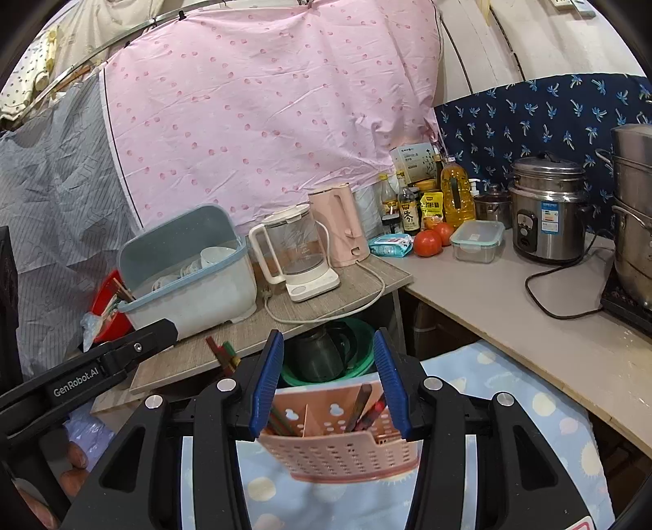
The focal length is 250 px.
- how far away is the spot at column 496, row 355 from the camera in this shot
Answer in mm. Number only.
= 371
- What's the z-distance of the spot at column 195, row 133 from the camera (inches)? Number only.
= 25.2
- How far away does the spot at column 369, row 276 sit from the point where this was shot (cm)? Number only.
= 66.7
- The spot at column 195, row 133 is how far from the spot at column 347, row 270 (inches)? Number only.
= 26.1
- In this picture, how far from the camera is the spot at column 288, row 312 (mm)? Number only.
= 618
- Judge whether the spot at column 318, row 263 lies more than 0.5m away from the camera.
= Yes
